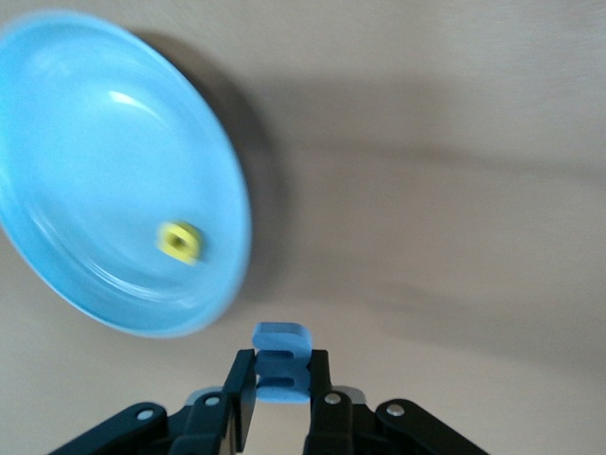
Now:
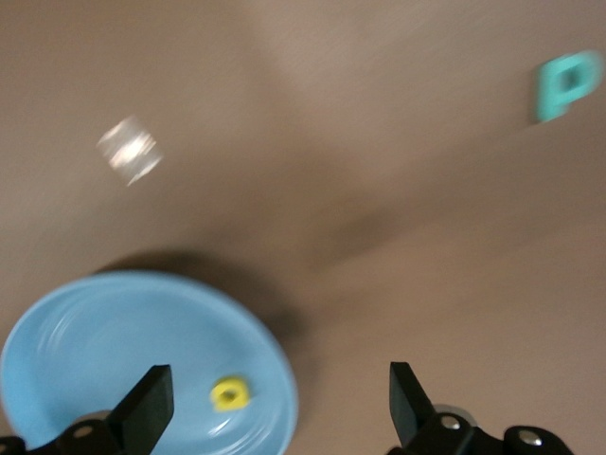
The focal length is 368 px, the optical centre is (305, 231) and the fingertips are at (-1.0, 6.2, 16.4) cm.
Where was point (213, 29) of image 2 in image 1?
out of view
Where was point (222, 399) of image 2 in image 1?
[168, 240]
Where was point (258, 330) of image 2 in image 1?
[242, 200]
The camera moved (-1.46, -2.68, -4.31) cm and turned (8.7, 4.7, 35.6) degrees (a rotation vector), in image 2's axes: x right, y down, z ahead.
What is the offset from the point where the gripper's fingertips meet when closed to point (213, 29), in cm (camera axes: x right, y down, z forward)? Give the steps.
Same point in image 1: out of view, so can't triangulate
Depth ≈ 19.6 cm
Right of the camera = (x - centre x) × depth / focal length = (213 - 305) × 19.6 / 368 = -4.9 cm
Down from the camera = (y - centre y) × depth / focal length = (29 - 231) × 19.6 / 368 = -10.8 cm
Offset = (right, down, depth) - fingertips = (-4.9, -10.8, 19.6) - (-1.0, 6.2, 16.4) = (-3.9, -17.0, 3.2) cm
Would the fingertips close on that exact spot? no
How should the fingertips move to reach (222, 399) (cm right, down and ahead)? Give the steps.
Same point in image 1: (168, 240)
Lens distortion: small
Corrected for the turn = (168, 240) rotated by (-8.7, -4.7, -35.6) degrees = (180, 388)
Parallax in x = 180 - 222 = -42 px
Pixels from centre = 180 - 305 = -125 px
Depth = (focal length × move right - pixels from centre × move ahead) / parallax = (368 × (-1.46) - (-125) × (-4.31)) / (-42) = (-537.28 - 538.75) / (-42) = -1076.03 / (-42) = 25.6 cm
Right of the camera = (x - centre x) × depth / focal length = (222 - 305) × 25.6 / 368 = -5.8 cm
Down from the camera = (y - centre y) × depth / focal length = (399 - 231) × 25.6 / 368 = 11.7 cm
Offset = (right, down, depth) - fingertips = (-5.8, 11.7, 25.6) - (-1.0, 6.2, 16.4) = (-4.8, 5.5, 9.2) cm
Would the fingertips close on that exact spot? no
